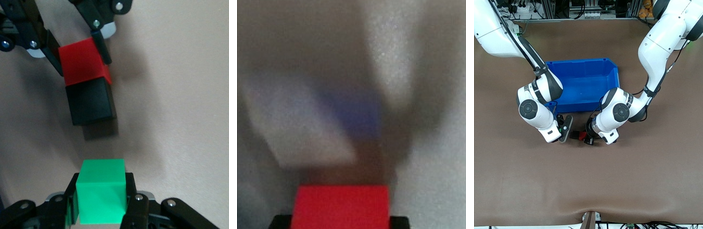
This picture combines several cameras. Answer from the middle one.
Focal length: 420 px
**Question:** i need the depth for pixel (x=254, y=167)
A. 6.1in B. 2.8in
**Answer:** A.

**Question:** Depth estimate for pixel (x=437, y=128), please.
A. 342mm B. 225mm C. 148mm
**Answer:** C.

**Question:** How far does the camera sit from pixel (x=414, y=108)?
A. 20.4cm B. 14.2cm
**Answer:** B.

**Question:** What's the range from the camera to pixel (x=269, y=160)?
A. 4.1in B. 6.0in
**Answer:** B.

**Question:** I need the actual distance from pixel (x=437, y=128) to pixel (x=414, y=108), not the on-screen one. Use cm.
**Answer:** 1.3cm

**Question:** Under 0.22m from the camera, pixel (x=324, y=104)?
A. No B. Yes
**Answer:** B.

